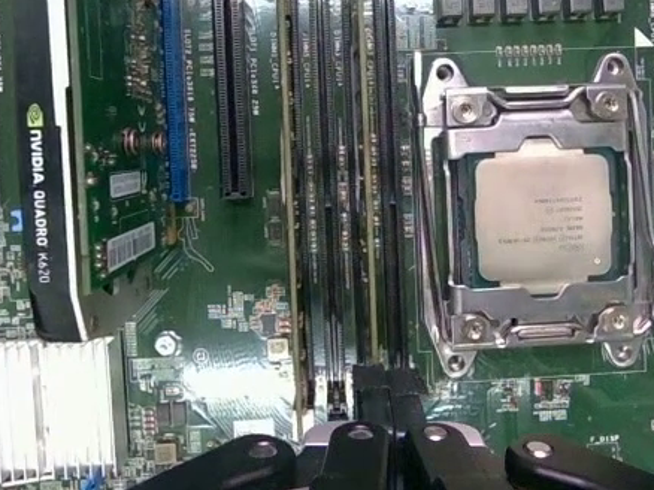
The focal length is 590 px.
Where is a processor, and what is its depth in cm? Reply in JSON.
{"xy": [545, 220], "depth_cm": 18.5}
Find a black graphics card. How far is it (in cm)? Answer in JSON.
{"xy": [45, 99], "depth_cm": 11.9}
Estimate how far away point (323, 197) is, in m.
0.188
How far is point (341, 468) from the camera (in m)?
0.099
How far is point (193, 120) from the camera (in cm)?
18.8
